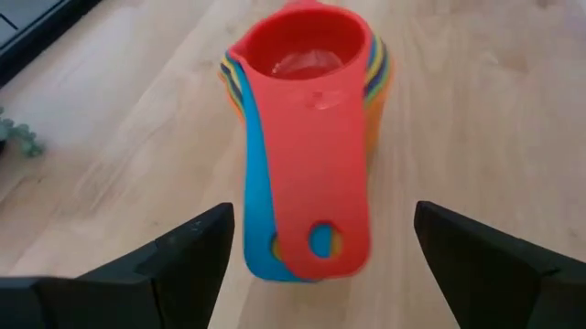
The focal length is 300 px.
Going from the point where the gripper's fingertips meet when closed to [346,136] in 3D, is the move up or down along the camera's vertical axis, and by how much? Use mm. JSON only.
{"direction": "up", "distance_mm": 30}

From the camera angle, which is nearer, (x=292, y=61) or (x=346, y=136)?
(x=346, y=136)

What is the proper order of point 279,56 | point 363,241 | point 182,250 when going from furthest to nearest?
point 279,56
point 363,241
point 182,250

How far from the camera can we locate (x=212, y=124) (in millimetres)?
213

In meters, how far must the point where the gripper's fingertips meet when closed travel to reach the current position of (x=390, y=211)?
0.06

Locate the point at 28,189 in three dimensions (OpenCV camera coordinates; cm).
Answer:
(-18.3, 1.5, 20.1)

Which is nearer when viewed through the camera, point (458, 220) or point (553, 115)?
point (458, 220)

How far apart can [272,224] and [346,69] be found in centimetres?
7.2

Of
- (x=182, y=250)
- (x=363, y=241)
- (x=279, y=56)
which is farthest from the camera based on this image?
(x=279, y=56)

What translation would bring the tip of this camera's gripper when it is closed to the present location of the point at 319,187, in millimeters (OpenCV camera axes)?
(-2, -12, -7)

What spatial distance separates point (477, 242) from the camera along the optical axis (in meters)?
0.07

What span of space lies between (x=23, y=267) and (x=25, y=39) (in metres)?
0.25

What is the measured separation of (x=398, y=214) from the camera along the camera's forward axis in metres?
0.16

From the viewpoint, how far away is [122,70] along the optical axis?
26.8 cm

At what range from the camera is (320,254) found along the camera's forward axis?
3.84 inches

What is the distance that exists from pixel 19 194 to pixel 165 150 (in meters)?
0.10

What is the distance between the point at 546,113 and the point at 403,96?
0.09m

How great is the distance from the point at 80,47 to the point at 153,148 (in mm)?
192

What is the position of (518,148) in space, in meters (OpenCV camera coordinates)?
(0.129, -0.011, 0.169)

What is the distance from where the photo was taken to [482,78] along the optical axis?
204 millimetres

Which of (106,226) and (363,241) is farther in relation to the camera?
(106,226)

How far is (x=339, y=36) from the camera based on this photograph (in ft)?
0.50

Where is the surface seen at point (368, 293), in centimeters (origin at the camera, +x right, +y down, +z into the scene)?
(3.4, 5.9, 13.7)

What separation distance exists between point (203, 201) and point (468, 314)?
0.468 feet

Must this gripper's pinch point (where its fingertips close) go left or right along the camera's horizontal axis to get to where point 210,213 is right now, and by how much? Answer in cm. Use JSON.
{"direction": "left", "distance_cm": 3.7}

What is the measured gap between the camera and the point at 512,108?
186 mm

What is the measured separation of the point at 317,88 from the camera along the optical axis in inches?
4.80
